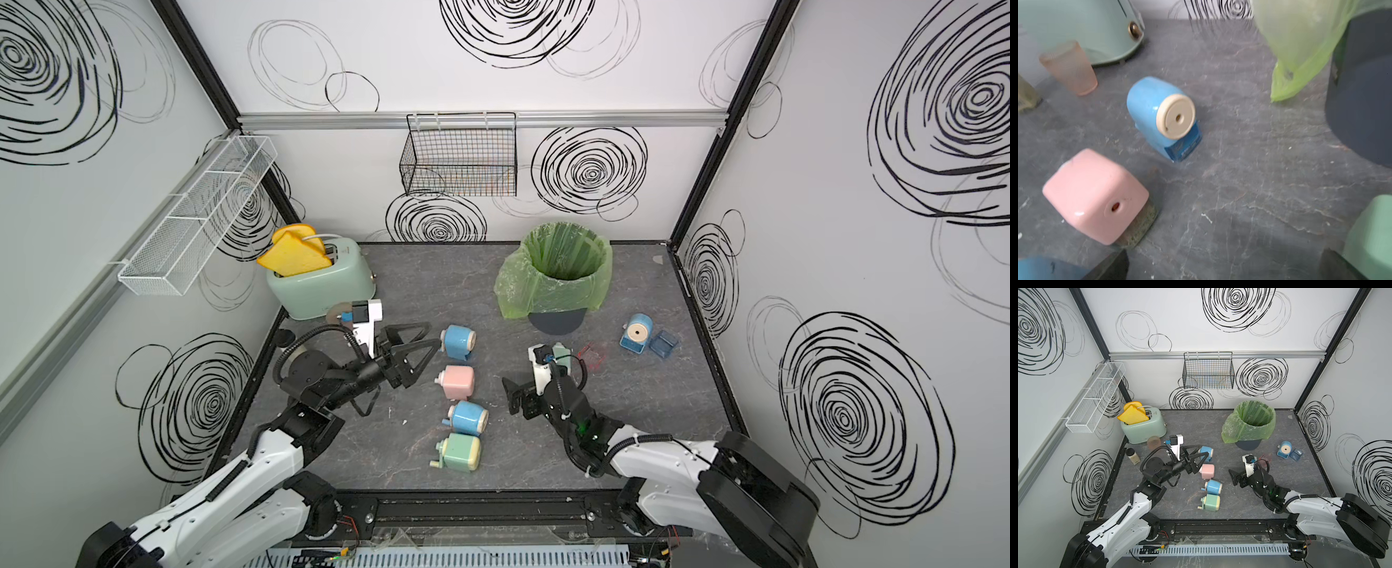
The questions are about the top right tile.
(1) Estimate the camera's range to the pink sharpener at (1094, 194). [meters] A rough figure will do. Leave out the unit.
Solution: 0.16
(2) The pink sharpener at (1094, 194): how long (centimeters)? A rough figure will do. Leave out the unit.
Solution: 8
